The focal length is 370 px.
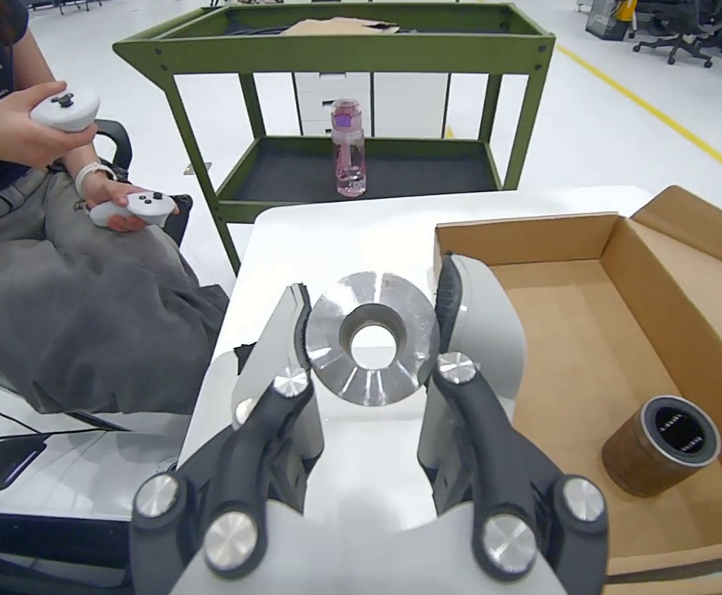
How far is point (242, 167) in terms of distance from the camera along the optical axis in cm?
97.2

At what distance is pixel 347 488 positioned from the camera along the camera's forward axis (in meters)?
0.30

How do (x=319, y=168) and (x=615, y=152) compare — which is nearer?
(x=319, y=168)

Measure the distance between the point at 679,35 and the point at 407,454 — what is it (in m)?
4.59

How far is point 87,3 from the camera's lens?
4.82 m

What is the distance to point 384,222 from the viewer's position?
0.53 m

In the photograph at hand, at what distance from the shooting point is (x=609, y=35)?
3336 millimetres

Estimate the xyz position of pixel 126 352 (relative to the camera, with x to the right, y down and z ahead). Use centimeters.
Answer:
(-27.8, 6.4, 45.2)

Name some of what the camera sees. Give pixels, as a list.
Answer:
- silver metal disc [372,349]
- bushing [671,446]

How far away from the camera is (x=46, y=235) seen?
1.898 ft

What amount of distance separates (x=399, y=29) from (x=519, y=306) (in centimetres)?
70.9

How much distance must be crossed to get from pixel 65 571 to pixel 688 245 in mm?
1029

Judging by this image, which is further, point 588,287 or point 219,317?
point 219,317

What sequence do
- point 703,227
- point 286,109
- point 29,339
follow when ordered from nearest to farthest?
point 703,227 < point 29,339 < point 286,109

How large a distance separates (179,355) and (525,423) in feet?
1.36

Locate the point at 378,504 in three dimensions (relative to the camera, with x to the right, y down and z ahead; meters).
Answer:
(0.013, 0.163, 0.293)

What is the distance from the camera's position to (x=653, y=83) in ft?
8.12

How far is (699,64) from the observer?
2.80m
